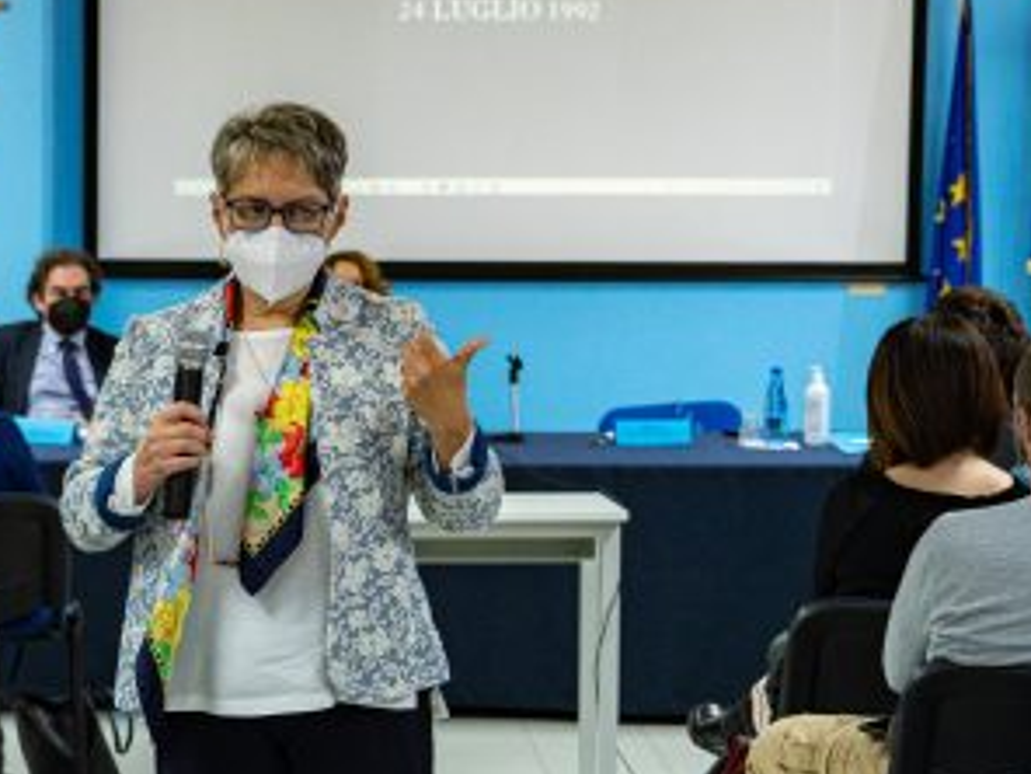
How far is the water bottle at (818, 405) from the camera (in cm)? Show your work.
Opposite edges: (816, 364), (816, 446)
Physical size ≈ 23.3 cm
Size in the image = 446 - 364 = 82 px
Focal length ≈ 3140 px
Depth = focal length * physical size / size in the image = 3140 * 23.3 / 82 = 892.2 cm
